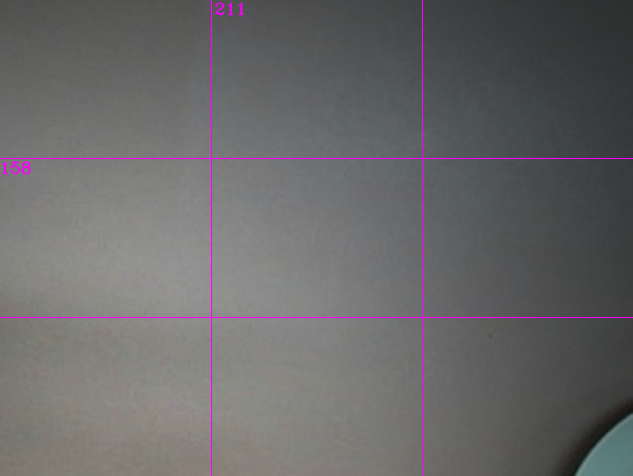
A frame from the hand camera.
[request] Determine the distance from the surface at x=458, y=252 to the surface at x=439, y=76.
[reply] 0.122 meters.
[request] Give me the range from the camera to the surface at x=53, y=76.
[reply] 0.634 meters.
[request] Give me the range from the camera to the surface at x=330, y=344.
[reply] 0.640 meters.
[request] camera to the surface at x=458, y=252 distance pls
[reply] 0.638 meters.
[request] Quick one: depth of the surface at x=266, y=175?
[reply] 0.636 meters.
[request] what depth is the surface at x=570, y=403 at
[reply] 0.641 meters.
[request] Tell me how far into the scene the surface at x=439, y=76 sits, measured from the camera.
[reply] 0.634 meters.
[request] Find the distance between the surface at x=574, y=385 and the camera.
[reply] 0.640 meters.
